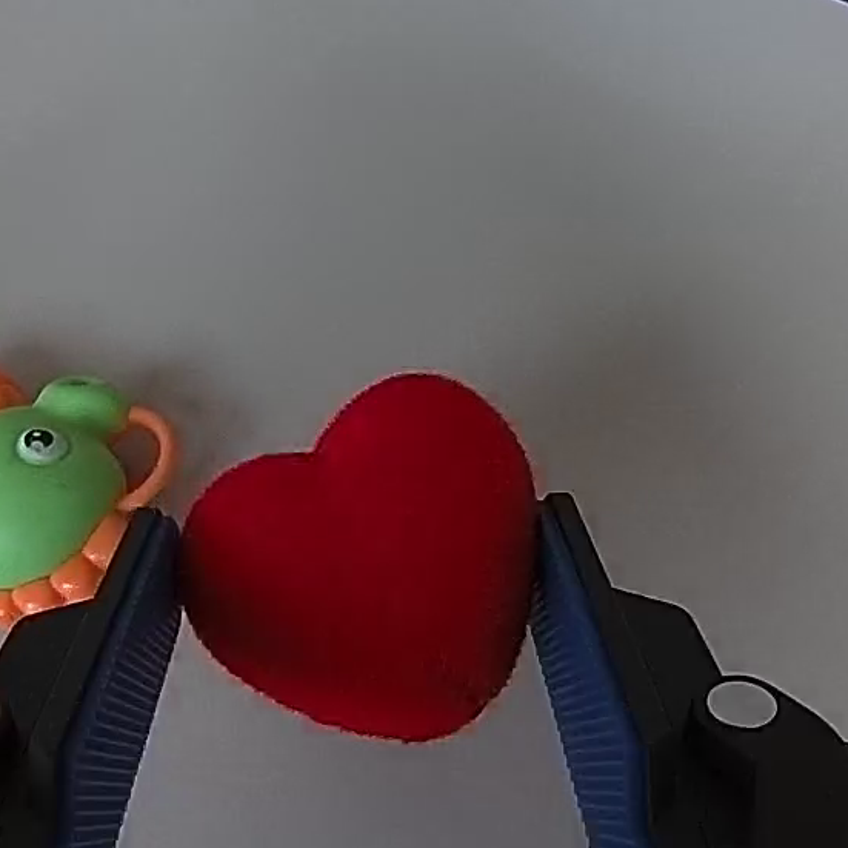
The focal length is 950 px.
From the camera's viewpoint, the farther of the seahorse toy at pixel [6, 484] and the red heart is the seahorse toy.
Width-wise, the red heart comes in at 4.4 cm.
